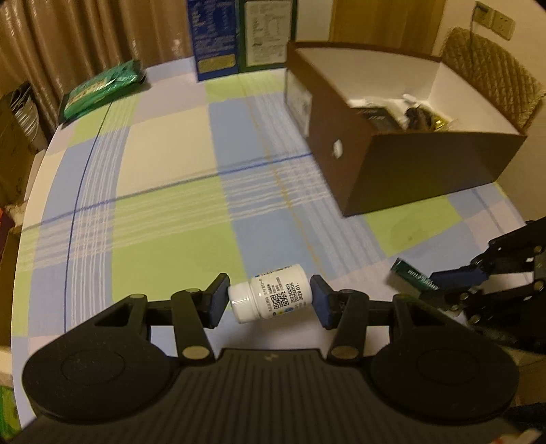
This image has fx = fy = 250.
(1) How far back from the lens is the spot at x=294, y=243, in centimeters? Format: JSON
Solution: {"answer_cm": 26.1}
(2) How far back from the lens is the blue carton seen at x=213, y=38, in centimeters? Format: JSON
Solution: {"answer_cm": 38.9}
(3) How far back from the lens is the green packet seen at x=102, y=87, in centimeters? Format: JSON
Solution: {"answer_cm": 39.7}
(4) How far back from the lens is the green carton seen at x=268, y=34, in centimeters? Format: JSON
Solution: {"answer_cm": 41.5}
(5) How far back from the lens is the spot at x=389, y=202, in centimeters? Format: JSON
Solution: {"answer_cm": 27.5}
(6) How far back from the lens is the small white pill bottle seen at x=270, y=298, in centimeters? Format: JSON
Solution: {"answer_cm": 13.3}
